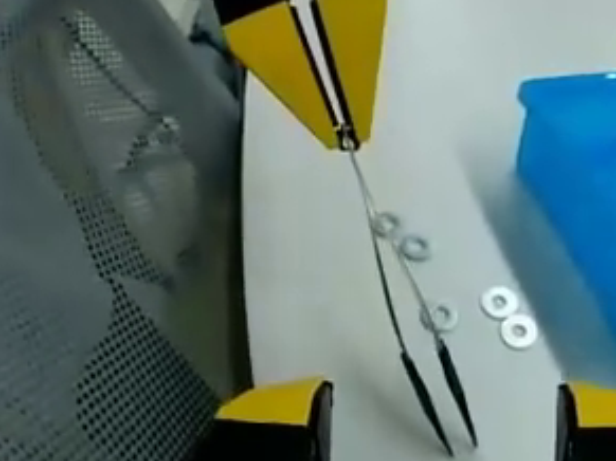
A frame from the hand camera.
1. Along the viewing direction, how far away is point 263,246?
Close to 22.1 cm.
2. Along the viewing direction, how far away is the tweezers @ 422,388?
Close to 16.5 cm.
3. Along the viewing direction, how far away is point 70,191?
Close to 20.0 cm.
